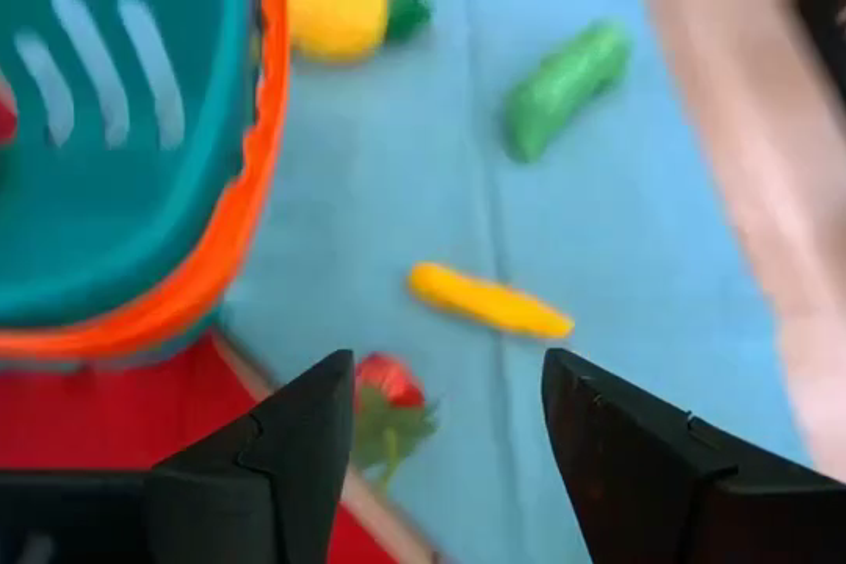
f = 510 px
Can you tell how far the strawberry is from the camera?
16.8 centimeters
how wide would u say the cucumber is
3.2 centimeters
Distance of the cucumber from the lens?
23.6 centimeters
